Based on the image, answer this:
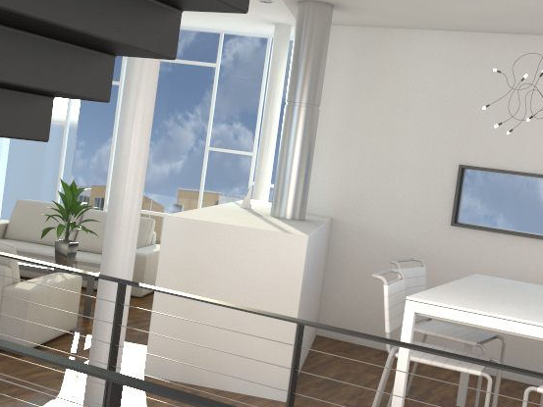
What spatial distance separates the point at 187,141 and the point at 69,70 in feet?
20.4

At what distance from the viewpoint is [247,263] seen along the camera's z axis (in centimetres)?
442

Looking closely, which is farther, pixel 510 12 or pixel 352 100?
pixel 352 100

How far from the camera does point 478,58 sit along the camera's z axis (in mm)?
5808

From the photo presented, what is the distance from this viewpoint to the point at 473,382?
5477 mm

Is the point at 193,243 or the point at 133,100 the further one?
the point at 193,243

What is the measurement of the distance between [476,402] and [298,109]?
2045mm

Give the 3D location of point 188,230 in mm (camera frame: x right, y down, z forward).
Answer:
(-429, 141, 4457)

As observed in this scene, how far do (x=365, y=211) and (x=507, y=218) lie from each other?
36.5 inches

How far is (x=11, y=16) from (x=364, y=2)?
3314 millimetres

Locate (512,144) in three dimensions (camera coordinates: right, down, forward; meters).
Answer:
(1.54, -0.38, 5.72)

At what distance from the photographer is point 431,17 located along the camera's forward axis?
5.46m

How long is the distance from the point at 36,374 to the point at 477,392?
215cm

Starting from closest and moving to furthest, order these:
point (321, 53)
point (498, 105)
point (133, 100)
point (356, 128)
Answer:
point (133, 100) < point (321, 53) < point (498, 105) < point (356, 128)

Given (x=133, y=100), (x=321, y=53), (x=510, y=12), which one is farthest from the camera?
(x=321, y=53)

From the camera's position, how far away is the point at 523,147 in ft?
18.7

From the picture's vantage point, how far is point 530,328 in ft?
11.0

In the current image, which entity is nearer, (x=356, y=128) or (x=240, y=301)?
(x=240, y=301)

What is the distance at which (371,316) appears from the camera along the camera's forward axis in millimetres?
6093

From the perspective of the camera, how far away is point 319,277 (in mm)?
5702

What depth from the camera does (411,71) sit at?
19.6ft

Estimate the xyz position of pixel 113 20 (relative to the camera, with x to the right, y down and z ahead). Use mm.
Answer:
(-467, -543, 2532)

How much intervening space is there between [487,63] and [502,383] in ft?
6.71
